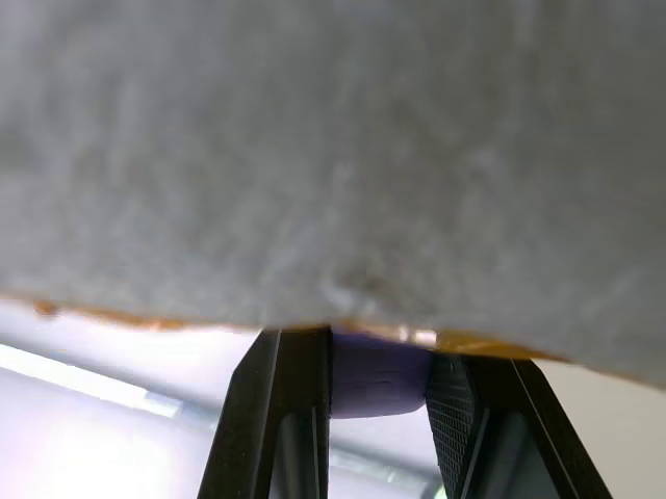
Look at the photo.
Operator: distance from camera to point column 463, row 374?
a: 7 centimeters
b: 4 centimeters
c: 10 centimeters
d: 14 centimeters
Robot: a: 7 centimeters
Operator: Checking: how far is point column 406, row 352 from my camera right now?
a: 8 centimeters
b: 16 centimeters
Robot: a: 8 centimeters
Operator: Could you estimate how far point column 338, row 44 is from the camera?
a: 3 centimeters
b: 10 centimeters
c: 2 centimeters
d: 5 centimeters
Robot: d: 5 centimeters
